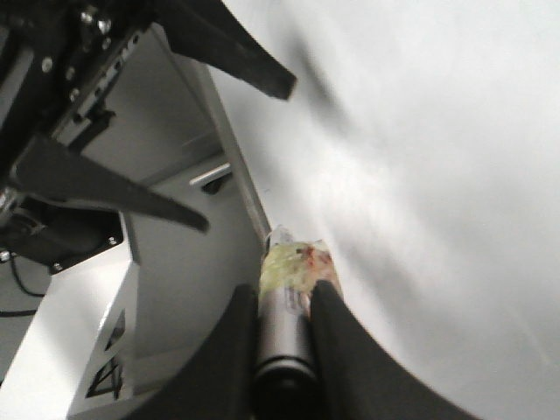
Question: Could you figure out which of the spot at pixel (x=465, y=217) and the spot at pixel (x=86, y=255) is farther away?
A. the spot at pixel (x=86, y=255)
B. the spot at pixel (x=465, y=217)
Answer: A

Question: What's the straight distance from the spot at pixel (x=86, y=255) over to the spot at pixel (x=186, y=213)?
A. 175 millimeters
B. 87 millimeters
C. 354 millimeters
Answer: C

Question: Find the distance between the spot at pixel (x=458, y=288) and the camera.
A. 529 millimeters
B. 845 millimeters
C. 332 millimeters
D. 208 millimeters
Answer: D

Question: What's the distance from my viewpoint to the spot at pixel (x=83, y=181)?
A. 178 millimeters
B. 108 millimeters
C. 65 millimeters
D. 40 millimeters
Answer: A

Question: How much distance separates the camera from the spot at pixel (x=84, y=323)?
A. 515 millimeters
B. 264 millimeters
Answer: A

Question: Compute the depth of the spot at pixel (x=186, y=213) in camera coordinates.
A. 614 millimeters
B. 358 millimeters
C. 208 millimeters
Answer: C

